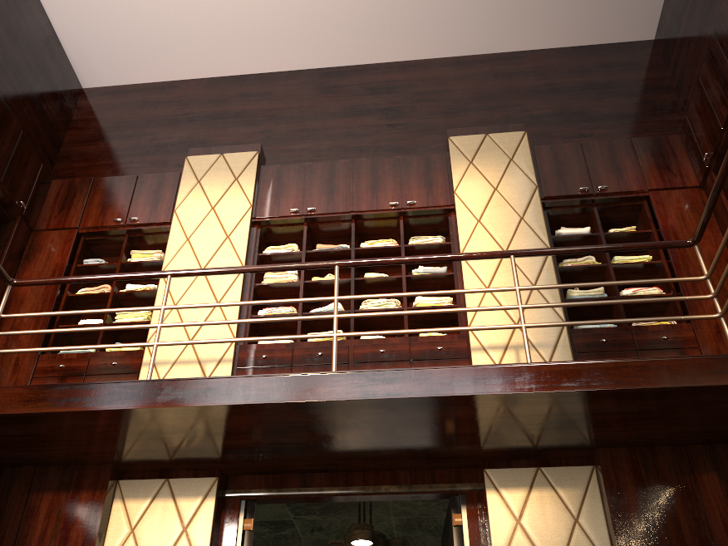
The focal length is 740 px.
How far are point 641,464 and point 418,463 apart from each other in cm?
118

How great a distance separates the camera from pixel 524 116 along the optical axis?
6333 millimetres

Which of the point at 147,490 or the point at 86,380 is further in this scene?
the point at 86,380

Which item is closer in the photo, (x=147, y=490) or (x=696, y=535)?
(x=696, y=535)

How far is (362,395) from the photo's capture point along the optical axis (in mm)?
3596

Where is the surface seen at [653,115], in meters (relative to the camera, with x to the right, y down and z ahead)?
(2.41, -1.31, 6.19)

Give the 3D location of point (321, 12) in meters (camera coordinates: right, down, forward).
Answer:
(-0.38, -2.32, 6.55)

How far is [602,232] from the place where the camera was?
5169mm

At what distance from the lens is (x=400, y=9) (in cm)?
653

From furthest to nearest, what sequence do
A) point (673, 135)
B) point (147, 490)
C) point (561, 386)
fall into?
point (673, 135) → point (147, 490) → point (561, 386)

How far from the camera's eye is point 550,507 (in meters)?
3.92

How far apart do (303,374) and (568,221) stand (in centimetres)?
268

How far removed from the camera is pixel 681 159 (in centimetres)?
541

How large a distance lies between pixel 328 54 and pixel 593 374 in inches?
175

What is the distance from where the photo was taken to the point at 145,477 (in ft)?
14.0

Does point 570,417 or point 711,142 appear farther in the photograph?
point 711,142

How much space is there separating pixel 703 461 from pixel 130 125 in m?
5.42

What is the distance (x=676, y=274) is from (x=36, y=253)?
4.52 meters

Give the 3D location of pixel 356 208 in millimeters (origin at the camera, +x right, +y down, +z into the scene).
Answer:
(-59, -479, 5444)

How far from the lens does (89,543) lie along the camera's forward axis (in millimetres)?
3934

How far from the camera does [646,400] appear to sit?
3.58 m

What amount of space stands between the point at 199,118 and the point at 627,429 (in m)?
4.65

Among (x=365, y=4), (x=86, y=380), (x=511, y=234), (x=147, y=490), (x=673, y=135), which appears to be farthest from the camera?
(x=365, y=4)
